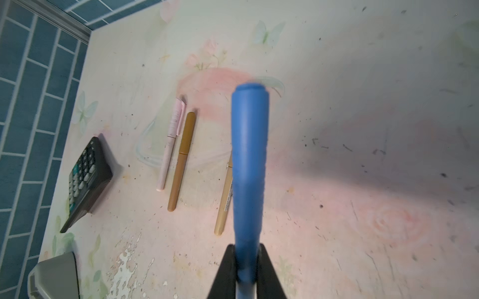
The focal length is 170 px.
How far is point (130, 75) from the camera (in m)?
0.349
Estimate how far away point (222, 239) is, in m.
0.210
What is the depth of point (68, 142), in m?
0.435
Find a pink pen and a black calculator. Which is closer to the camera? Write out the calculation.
Pink pen: pixel (180, 106), depth ≈ 26.3 cm
Black calculator: pixel (90, 177), depth ≈ 31.5 cm
Compare the depths: 26.3 < 31.5
Closer: pink pen
